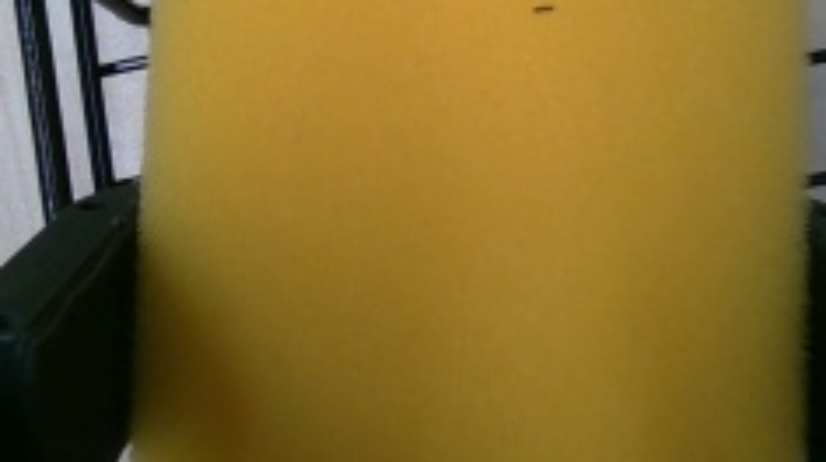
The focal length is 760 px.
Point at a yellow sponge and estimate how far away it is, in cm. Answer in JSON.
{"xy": [470, 299], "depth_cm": 7.9}
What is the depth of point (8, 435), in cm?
6.4
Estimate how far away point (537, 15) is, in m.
0.076
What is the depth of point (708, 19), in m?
0.076
